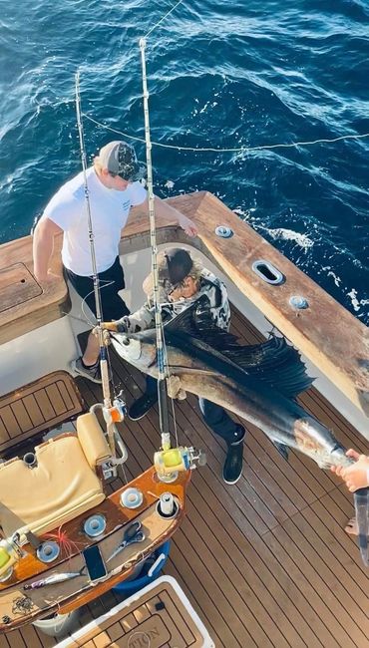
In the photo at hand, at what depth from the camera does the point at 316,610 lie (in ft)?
11.9

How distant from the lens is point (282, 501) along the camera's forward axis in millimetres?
4152

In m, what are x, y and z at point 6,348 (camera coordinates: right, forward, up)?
(-1.42, 4.24, -0.20)

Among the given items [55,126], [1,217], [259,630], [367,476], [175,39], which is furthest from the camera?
[175,39]

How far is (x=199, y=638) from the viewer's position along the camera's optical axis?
3029mm

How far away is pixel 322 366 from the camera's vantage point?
3.75 m

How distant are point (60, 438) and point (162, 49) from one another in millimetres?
10091

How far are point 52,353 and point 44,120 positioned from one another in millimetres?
6370

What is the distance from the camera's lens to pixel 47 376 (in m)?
4.34

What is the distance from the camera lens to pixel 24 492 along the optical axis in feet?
10.4

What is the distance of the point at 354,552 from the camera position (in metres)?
3.87

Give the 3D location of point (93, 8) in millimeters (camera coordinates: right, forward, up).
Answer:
(-2126, 12367, 7353)

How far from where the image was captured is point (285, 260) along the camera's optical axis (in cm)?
440

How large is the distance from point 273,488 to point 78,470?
1711 millimetres

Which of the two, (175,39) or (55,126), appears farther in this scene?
(175,39)

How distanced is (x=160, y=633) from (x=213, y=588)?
0.73 metres

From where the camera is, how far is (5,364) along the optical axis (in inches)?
172

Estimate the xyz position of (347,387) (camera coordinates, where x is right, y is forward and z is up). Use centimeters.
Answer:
(112, 364, -43)

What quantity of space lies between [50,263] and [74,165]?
506 cm

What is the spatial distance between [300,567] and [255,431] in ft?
3.80

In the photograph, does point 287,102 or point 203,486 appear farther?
point 287,102

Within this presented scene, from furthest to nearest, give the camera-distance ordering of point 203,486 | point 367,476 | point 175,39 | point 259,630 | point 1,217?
1. point 175,39
2. point 1,217
3. point 203,486
4. point 259,630
5. point 367,476
